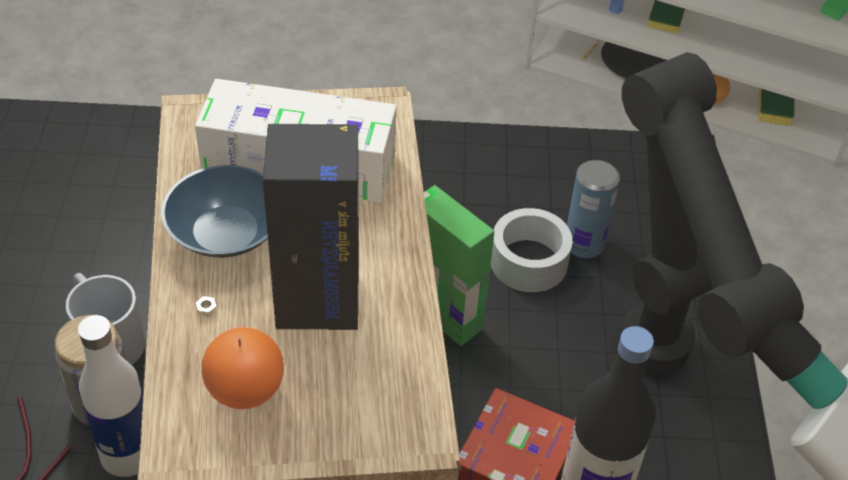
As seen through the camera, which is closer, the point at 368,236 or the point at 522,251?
the point at 368,236

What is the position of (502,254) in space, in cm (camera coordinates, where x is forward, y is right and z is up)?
(153.3, 9.8, -1.8)

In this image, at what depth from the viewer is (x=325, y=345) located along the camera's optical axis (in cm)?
111.2

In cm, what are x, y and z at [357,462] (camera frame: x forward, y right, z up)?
(103.2, -5.6, -18.7)

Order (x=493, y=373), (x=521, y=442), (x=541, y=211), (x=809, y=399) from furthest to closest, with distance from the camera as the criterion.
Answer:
(x=541, y=211), (x=493, y=373), (x=521, y=442), (x=809, y=399)

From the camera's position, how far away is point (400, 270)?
3.853 ft

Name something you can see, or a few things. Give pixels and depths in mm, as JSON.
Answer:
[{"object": "box", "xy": [515, 442], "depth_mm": 1372}]

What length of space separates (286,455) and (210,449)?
0.064m

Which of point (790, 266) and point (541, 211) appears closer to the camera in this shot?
point (541, 211)

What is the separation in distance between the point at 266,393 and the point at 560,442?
45.4 cm

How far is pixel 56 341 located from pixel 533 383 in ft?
1.795

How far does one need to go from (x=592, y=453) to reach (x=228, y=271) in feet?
1.318

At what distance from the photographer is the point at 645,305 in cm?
144.4

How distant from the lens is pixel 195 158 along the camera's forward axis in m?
1.264

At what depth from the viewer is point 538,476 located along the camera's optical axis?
4.412 feet

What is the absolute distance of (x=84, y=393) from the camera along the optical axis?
125.8 centimetres

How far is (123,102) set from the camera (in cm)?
270.5

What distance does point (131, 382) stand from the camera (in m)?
1.266
